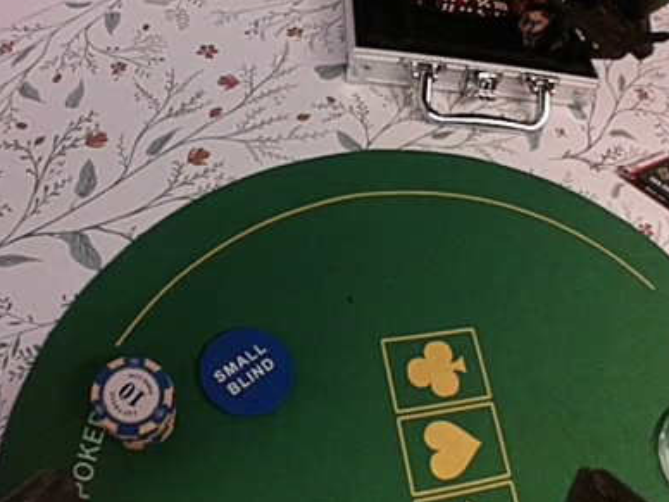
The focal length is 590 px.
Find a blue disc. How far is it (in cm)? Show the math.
Position in the image: (245, 363)
Edge pixels: (200, 372), (293, 372)
Apparent size = 293 - 200 = 93 px
Actual size ≈ 4.8 cm
Depth = focal length * actual size / apparent size = 590 * 4.8 / 93 = 30.5 cm
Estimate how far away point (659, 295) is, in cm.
35.1
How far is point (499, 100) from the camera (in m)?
0.443
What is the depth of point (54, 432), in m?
0.266
